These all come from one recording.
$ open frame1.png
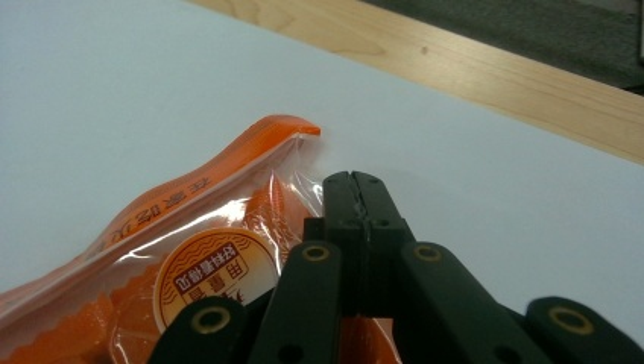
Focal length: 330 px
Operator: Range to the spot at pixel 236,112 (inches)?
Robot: 5.5
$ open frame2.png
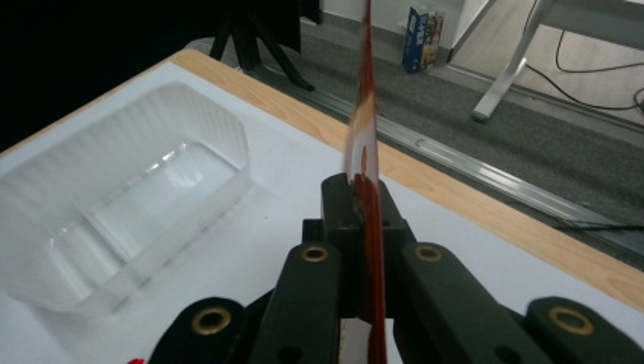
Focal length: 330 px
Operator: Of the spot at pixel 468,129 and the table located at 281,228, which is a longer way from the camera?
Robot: spot at pixel 468,129
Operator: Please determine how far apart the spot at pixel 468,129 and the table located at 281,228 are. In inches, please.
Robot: 46.8
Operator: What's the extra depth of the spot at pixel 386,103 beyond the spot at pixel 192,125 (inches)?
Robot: 40.0
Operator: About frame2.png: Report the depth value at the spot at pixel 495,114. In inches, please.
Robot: 54.3
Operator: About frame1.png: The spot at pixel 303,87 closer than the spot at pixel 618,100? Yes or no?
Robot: Yes
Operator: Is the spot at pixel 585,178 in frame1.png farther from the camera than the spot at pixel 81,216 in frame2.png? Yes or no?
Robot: No
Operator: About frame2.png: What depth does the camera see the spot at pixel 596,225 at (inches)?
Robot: 42.0
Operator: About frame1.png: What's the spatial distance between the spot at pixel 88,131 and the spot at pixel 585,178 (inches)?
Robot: 8.0
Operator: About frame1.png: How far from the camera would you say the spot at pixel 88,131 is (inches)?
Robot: 5.3
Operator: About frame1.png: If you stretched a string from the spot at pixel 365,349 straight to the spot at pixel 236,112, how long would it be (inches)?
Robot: 4.1
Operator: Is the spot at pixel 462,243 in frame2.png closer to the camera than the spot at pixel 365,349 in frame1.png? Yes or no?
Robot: No
